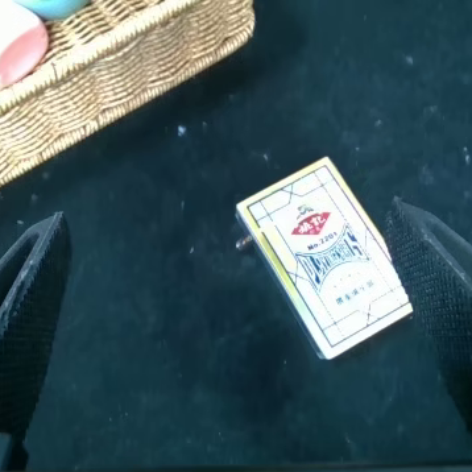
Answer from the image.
Prompt: Measure the width of the card box from the image. Report lengths in cm.
Response: Approx. 6.1cm

Prompt: How far is the card box from me, looking through this camera? Report lengths in cm.
Response: Approx. 23.2cm

Prompt: How long is the card box in reality? Report lengths in cm.
Response: Approx. 9.6cm

